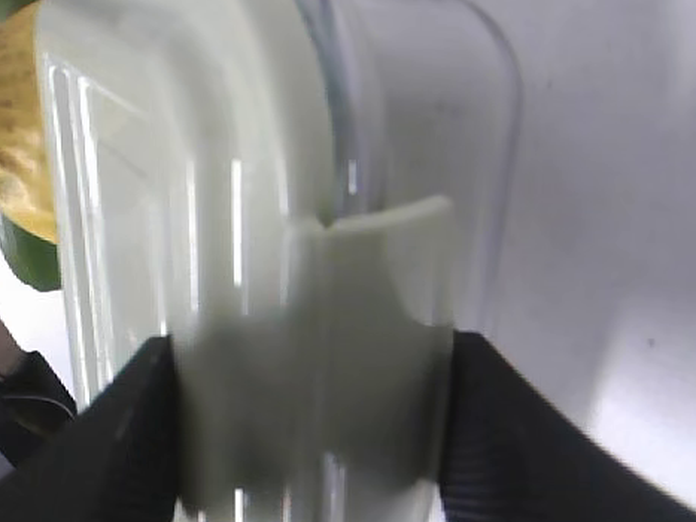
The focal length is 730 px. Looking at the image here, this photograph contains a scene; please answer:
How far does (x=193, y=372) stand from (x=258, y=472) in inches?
0.64

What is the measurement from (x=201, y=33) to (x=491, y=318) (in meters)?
0.085

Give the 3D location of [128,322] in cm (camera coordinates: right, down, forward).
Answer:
(-3.7, 1.1, 12.4)

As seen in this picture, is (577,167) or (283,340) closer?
(283,340)

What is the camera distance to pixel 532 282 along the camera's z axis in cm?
13.7

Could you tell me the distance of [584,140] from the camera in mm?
121

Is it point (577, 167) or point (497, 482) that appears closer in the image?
point (497, 482)

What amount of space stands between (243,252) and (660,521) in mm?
52

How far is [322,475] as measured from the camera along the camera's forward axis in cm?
9.5

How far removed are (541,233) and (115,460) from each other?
0.084 meters

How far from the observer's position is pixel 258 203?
0.278 ft

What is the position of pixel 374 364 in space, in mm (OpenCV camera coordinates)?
(3, 13, 91)

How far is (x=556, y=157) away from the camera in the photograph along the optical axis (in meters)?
0.125

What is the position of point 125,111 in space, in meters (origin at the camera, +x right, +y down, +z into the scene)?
(-0.032, -0.021, 0.103)

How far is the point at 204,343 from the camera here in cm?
9.9

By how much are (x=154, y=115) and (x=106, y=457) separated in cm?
4.3

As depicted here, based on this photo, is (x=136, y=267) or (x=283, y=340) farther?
(x=136, y=267)

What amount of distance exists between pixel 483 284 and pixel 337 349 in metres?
0.065

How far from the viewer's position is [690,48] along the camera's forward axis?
0.341ft

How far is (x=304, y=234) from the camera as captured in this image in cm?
8.1

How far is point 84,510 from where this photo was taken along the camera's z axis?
0.071m
